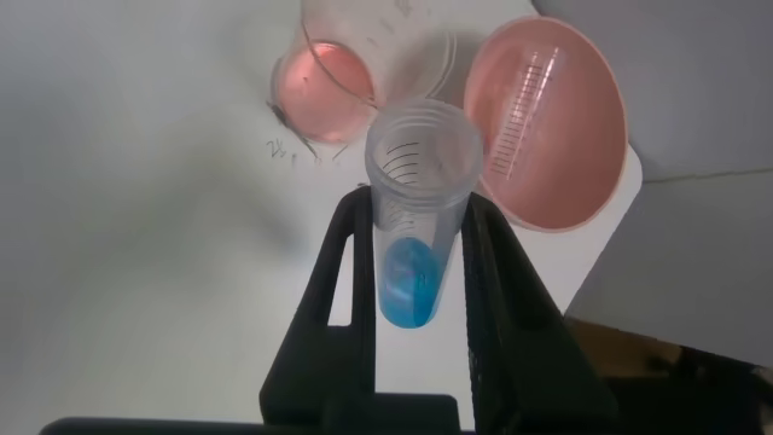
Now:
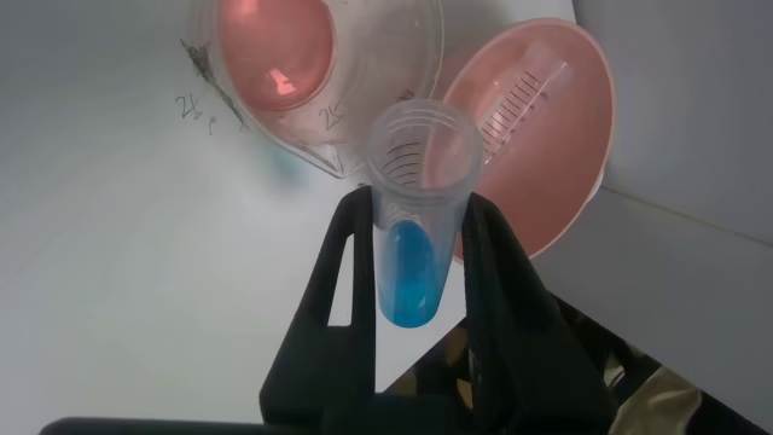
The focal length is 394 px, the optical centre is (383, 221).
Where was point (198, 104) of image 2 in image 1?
[282, 145]
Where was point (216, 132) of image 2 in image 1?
[297, 165]
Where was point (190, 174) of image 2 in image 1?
[282, 201]
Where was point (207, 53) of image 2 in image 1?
[284, 108]
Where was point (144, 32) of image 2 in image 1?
[242, 100]
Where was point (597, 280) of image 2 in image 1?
[685, 286]
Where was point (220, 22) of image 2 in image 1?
[291, 85]
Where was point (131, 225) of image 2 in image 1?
[241, 248]
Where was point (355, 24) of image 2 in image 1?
[384, 72]
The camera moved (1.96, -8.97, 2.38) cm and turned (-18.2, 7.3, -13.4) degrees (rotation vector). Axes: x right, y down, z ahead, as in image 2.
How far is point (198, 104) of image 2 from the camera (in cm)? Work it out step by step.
Same point in image 1: (282, 145)
Lens distortion: small
With the camera's turn undone = (282, 145) rotated by (18.2, -7.3, 13.4) degrees = (249, -38)
Shift in y = -38 - 104 = -142 px
Pixels from centre = -38 - 221 = -259 px
Depth = (focal length * move down - pixels from centre * move ahead) / shift = (394 * (-8.97) - (-259) * 2.38) / (-142) = (-3534.18 - (-616.42)) / (-142) = -2917.76 / (-142) = 20.5 cm
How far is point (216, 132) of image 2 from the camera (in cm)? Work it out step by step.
Same point in image 1: (297, 165)
Lens distortion: small
With the camera's turn undone = (297, 165) rotated by (18.2, -7.3, 13.4) degrees = (263, -7)
Shift in y = -7 - 132 = -139 px
Pixels from centre = -7 - 221 = -228 px
Depth = (focal length * move down - pixels from centre * move ahead) / shift = (394 * (-8.97) - (-228) * 2.38) / (-139) = (-3534.18 - (-542.64)) / (-139) = -2991.54 / (-139) = 21.5 cm
